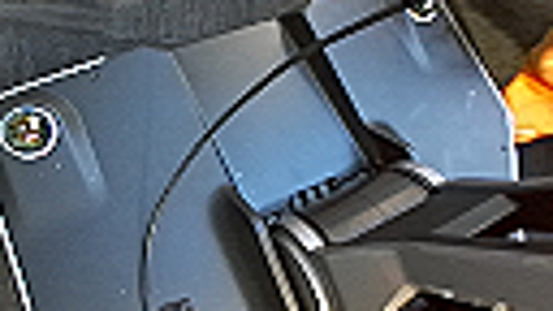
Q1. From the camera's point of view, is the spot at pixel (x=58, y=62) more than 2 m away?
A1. No.

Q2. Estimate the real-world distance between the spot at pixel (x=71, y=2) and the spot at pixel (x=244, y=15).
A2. 0.332 m.

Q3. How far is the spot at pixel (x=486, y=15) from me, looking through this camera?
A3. 0.975 m.

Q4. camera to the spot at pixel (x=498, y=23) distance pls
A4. 0.973 m.

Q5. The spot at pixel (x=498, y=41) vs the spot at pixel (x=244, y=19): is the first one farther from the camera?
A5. Yes.

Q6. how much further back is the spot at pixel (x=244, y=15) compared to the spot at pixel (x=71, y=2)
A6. 0.116 m.

